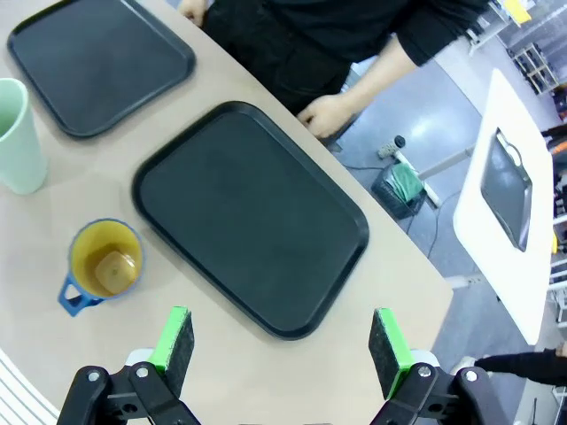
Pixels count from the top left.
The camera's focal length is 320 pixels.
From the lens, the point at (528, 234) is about 85.9 centimeters away.
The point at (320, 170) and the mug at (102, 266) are 36.9 centimeters apart.
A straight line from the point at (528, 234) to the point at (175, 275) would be 107.2 centimeters long.
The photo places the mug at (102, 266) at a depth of 36.5 centimeters.
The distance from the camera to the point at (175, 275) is 40.6 centimeters.
